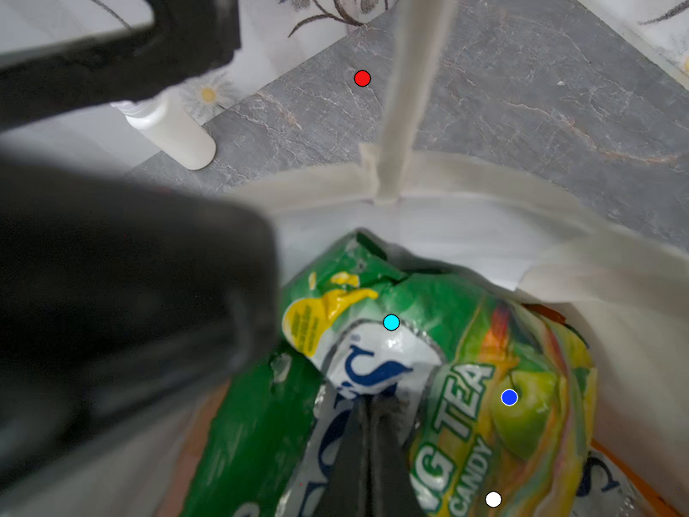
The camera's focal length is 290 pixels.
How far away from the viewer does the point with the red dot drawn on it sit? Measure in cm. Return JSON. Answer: {"value_cm": 37.6}
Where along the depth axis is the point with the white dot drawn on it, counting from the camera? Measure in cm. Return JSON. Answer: {"value_cm": 7.7}
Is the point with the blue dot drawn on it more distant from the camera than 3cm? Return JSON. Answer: {"value": true}
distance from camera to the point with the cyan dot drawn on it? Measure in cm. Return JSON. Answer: {"value_cm": 8.2}
